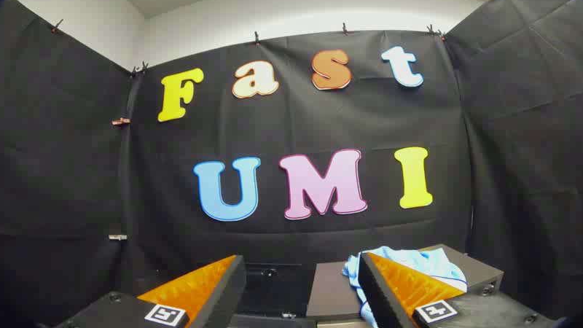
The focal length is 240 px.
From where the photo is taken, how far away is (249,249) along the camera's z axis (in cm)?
95.8

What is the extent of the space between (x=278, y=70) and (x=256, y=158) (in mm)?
532

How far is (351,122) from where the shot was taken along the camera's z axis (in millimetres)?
1023

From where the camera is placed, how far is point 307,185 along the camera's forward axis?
991 mm

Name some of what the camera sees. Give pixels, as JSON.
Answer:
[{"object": "light blue clothes", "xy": [412, 264]}]

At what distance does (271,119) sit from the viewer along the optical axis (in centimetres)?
107.3

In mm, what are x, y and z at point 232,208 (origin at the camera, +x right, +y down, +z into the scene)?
(-260, 225, 1006)

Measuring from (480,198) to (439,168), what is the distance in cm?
26.1

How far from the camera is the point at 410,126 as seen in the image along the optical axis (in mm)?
979

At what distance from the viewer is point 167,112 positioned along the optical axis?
115.8 centimetres

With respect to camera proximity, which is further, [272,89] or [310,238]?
[272,89]

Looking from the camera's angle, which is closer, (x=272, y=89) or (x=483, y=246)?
(x=483, y=246)

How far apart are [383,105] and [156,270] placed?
1481 mm

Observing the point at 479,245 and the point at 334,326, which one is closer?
the point at 334,326

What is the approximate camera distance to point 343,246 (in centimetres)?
91.6

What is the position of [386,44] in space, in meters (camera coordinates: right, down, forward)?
(0.521, -0.761, 1.088)

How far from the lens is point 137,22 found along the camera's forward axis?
1.598m

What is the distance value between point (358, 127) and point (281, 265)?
30.07 inches
